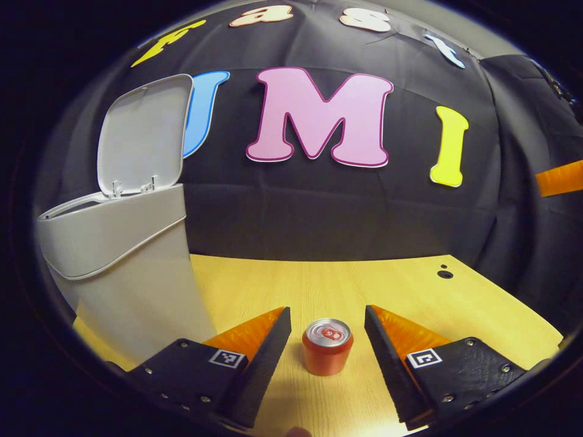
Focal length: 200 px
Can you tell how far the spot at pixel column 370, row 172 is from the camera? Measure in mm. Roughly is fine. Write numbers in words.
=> four hundred fifty millimetres
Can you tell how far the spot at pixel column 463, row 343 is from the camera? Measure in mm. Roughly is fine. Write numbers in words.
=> forty-five millimetres
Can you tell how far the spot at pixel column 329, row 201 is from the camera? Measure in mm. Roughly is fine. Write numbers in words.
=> four hundred ninety-four millimetres
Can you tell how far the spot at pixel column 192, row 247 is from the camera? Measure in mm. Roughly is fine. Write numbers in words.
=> five hundred seventy-five millimetres
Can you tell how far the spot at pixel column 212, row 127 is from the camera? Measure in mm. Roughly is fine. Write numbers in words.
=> four hundred twenty-eight millimetres
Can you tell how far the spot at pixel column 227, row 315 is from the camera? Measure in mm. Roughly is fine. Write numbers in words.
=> three hundred fifty millimetres
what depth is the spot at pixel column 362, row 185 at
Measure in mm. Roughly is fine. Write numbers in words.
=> four hundred sixty-seven millimetres
